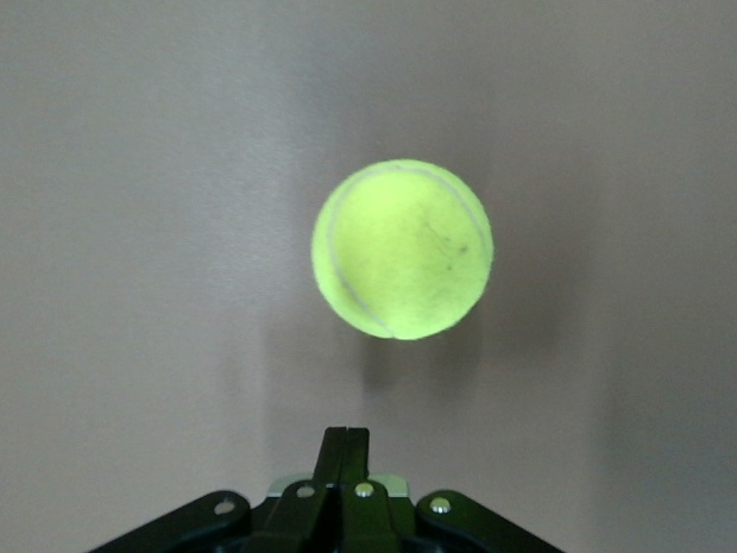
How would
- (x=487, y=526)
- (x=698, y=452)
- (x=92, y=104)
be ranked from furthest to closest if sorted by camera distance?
(x=698, y=452)
(x=92, y=104)
(x=487, y=526)

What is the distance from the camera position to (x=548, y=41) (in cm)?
19.4

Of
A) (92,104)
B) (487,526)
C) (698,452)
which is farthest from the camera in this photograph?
(698,452)

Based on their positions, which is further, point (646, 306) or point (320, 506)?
point (646, 306)

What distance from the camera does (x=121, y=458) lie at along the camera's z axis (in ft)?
0.695

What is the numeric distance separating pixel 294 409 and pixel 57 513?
12.2cm

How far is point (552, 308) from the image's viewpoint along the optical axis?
20.8 centimetres

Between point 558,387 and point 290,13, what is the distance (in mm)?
202

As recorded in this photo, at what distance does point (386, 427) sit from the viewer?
21.3 centimetres

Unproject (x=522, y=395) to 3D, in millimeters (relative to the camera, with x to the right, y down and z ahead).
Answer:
(72, 55, 212)

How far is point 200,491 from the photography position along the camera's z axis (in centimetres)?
21.5

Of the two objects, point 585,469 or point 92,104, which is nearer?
point 92,104

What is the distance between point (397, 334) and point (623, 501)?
0.153 meters

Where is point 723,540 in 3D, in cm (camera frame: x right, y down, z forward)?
(17.5, 13.0, 22.3)

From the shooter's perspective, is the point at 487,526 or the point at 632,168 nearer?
the point at 487,526

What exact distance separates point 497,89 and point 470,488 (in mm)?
182

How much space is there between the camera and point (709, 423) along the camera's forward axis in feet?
0.707

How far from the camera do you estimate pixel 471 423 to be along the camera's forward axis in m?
0.213

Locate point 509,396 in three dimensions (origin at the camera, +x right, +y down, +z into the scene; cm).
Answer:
(6.5, 5.6, 21.2)

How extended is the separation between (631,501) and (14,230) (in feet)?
1.015

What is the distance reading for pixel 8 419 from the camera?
20.8 centimetres

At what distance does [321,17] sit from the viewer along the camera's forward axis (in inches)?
7.52

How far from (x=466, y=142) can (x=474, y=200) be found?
4.5cm
